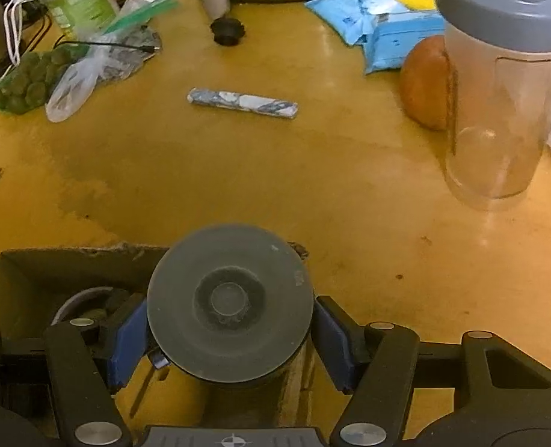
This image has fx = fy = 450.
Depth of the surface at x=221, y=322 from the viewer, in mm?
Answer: 127
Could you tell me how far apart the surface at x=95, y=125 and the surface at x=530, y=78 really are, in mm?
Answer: 432
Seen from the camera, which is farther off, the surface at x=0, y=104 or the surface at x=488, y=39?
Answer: surface at x=0, y=104
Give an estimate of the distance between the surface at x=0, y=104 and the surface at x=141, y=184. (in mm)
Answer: 313
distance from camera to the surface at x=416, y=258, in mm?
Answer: 303
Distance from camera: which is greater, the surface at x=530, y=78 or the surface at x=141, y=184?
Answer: surface at x=141, y=184
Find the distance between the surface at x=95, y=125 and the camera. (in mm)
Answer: 469
